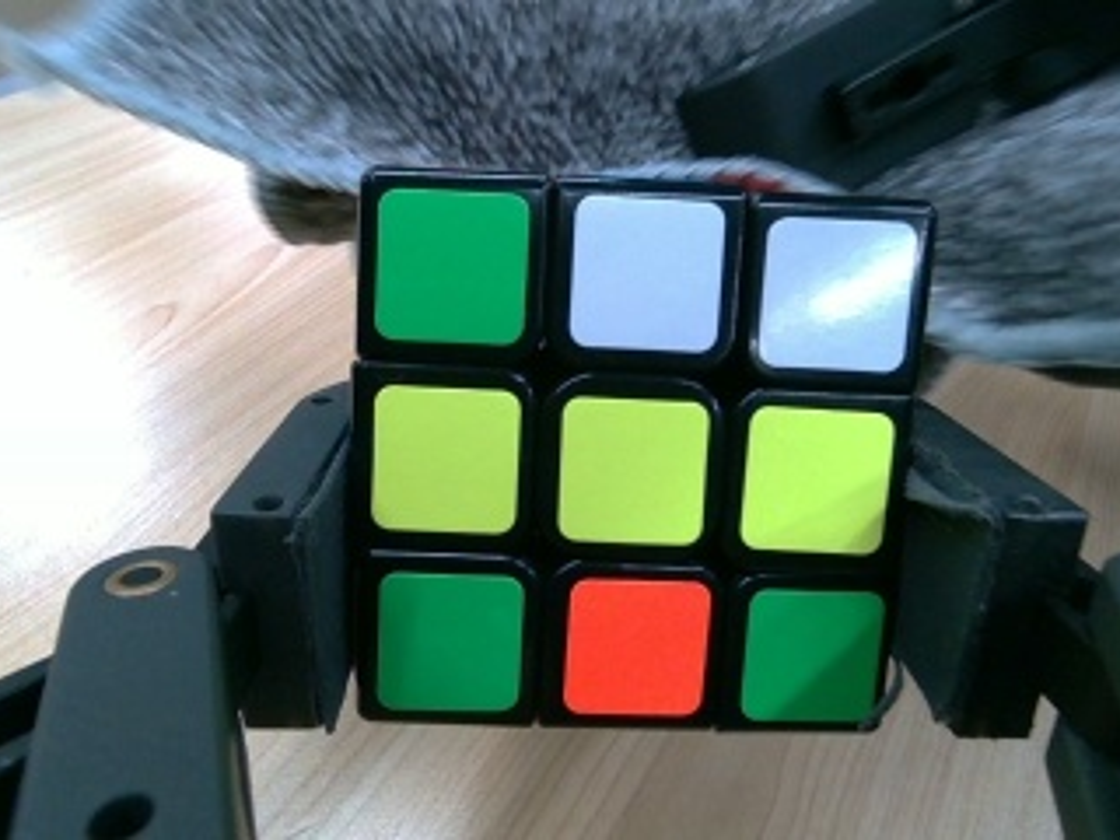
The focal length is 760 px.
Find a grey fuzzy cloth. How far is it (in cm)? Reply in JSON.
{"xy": [593, 78], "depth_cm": 11.0}
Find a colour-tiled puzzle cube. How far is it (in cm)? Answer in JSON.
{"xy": [638, 341], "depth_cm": 8.2}
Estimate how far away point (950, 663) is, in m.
0.076
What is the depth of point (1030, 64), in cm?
10.2
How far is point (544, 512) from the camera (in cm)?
8.5
